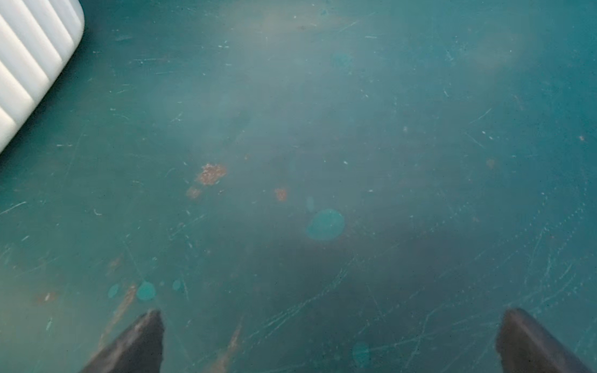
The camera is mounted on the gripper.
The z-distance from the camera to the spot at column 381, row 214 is 185 millimeters.
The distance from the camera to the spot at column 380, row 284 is 170 millimeters.
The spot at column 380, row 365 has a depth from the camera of 156 millimeters.
